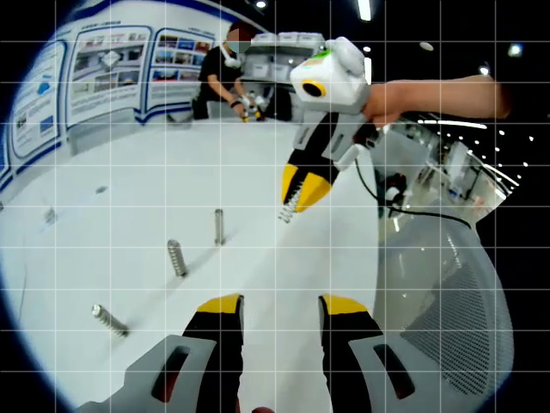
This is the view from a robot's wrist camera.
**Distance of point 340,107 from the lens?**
Around 16.3 centimeters.

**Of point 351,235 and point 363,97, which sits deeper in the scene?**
Point 351,235.

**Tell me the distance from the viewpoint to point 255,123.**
Around 123.2 centimeters.

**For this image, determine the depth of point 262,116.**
Around 135.4 centimeters.

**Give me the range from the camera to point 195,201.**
Around 33.0 centimeters.

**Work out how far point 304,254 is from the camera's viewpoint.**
Around 27.5 centimeters.

